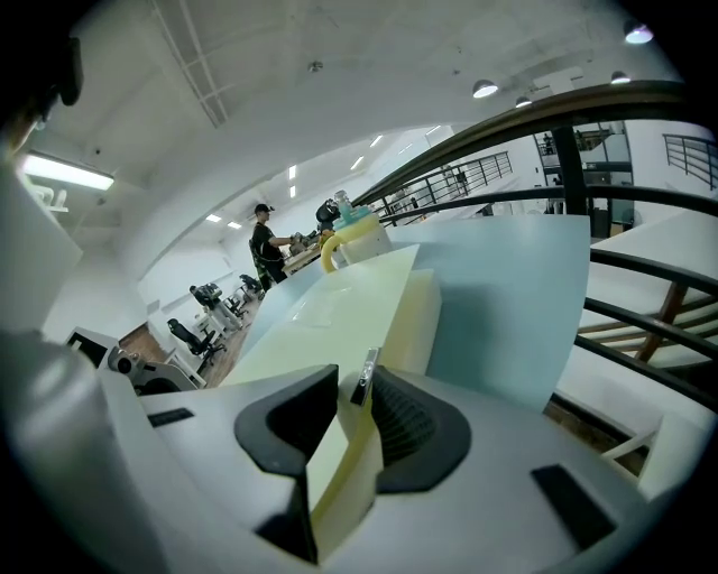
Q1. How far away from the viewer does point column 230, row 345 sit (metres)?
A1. 2.890 metres

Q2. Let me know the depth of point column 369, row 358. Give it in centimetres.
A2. 12.5 centimetres

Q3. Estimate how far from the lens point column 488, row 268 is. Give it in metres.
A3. 0.236 metres

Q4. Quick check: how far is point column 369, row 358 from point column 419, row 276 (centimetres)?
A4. 12.2 centimetres

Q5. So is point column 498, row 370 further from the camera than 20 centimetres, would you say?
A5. No

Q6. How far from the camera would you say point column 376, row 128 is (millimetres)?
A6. 2425 millimetres

